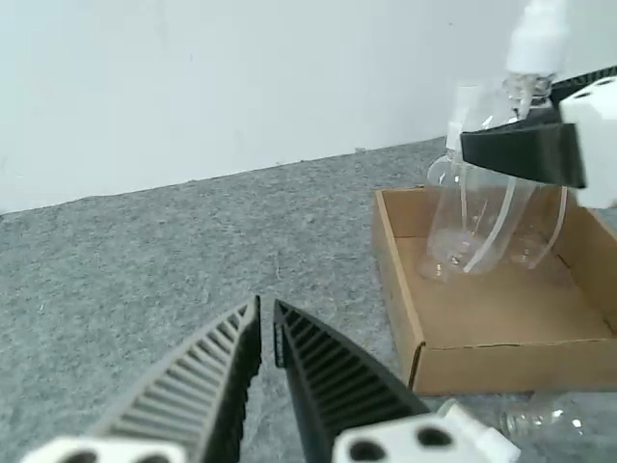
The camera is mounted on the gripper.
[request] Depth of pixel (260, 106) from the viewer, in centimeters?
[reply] Maybe 53.9 centimeters.
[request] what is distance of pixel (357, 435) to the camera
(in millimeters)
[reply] About 74 millimeters from the camera.
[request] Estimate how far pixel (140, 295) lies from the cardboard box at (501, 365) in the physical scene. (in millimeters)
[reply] Roughly 293 millimeters in a straight line.
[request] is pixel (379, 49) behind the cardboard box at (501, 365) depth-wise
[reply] yes
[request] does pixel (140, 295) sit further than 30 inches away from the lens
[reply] no
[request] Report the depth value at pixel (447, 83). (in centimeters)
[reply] I'd estimate 57.3 centimeters.
